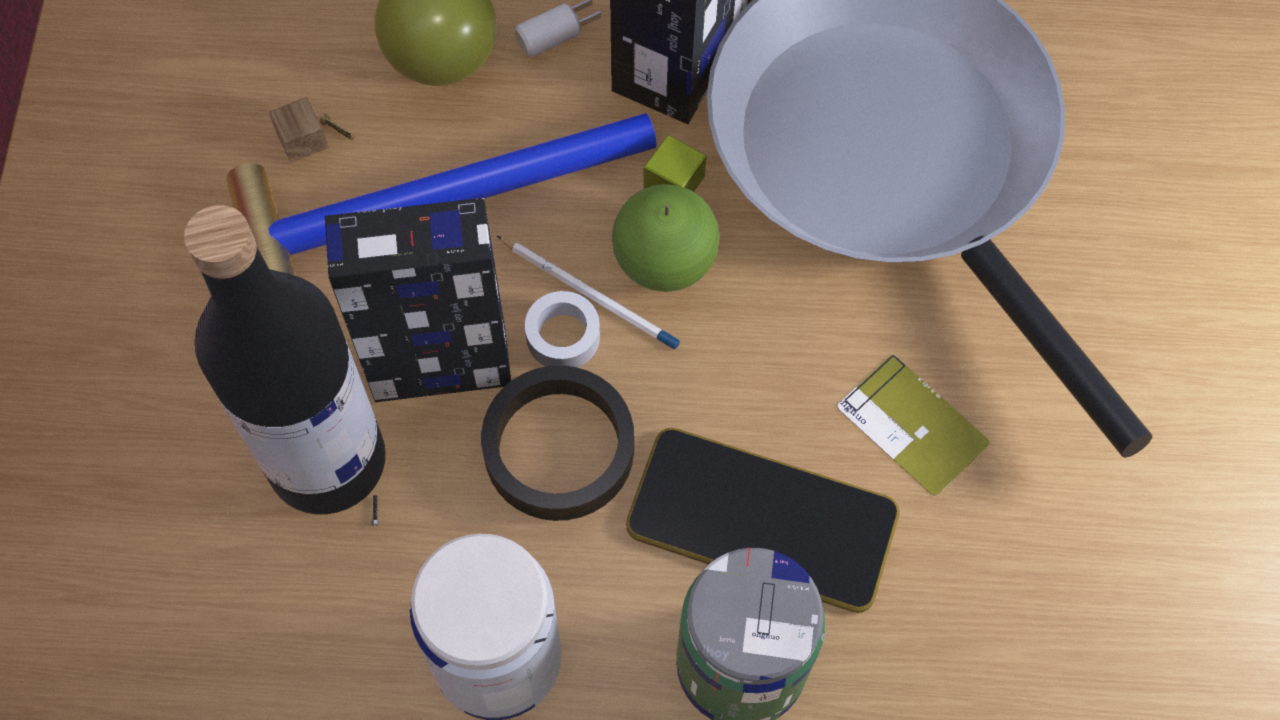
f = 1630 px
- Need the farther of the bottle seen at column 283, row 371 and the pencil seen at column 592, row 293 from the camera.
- The pencil is the more distant one.
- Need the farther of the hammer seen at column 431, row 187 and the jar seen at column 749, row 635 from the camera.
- The hammer is the more distant one.
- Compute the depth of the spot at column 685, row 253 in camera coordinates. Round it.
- Depth: 1.03 m.
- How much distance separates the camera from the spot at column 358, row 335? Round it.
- Looks like 0.96 m.
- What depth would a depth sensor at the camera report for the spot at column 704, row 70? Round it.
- 1.11 m or so.
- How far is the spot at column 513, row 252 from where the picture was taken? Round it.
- Around 1.09 m.
